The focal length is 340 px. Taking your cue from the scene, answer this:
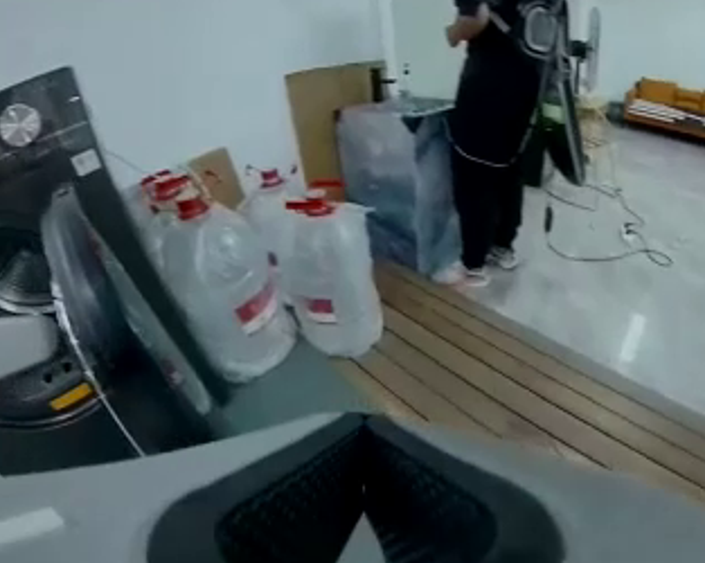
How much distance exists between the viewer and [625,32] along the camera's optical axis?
313.4 centimetres

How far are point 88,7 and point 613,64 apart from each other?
586.1cm

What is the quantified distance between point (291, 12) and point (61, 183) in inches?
49.78

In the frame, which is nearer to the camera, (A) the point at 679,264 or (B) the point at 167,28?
(B) the point at 167,28

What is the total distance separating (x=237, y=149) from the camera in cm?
133.8

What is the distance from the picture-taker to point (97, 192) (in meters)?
0.483

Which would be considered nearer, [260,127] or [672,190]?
[260,127]

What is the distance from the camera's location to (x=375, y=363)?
106.6cm

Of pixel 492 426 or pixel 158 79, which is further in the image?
pixel 158 79

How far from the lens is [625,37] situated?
3176 mm

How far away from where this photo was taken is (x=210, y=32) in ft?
3.421

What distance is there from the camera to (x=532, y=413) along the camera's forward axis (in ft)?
2.821

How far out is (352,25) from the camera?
4.591 ft

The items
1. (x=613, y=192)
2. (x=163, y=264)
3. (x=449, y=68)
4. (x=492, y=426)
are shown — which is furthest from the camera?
(x=613, y=192)

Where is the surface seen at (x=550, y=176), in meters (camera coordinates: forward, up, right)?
(2.411, 0.828, 1.606)

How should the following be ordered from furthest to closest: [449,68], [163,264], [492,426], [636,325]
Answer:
1. [449,68]
2. [636,325]
3. [492,426]
4. [163,264]

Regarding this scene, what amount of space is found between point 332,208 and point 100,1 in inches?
41.88

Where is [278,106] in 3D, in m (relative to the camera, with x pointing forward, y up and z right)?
(1.366, 0.761, -0.336)

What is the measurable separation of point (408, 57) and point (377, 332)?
5.103ft

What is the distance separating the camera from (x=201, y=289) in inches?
28.89

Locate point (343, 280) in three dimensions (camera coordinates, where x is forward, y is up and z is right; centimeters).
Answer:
(92.8, 0.3, -2.5)

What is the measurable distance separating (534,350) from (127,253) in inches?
48.27

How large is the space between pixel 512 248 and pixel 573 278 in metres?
0.353
